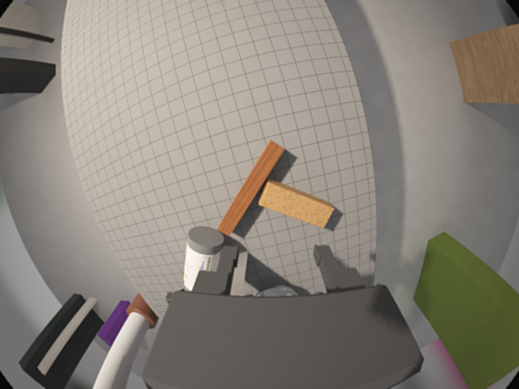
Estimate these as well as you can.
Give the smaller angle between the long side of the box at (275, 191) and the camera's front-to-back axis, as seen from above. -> 72 degrees
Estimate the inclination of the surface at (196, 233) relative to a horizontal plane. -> 90 degrees
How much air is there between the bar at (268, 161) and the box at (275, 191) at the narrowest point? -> 5mm
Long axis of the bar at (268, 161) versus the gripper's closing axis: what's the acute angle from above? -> 58 degrees
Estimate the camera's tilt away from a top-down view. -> 18 degrees
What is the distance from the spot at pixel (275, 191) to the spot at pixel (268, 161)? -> 39mm
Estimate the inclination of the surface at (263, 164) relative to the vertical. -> 90 degrees
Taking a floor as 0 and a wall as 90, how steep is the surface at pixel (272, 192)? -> 0 degrees
